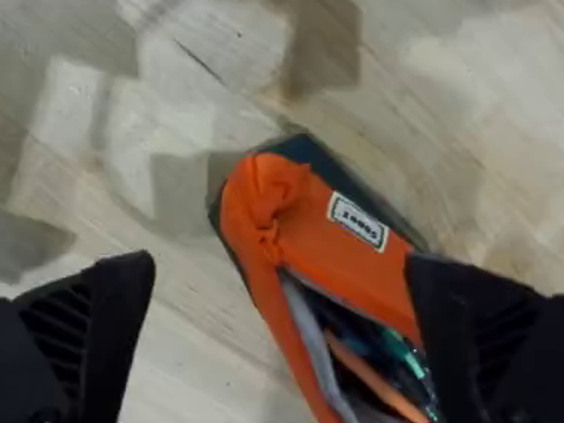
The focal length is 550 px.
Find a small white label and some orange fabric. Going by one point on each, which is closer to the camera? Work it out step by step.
Small white label: at (345, 213), depth ≈ 27.9 cm
Orange fabric: at (278, 230), depth ≈ 24.8 cm
Compare the depths: 24.8 < 27.9
Closer to the camera: orange fabric
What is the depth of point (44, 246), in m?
0.33
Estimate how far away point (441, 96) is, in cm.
30.8
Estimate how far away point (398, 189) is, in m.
0.33
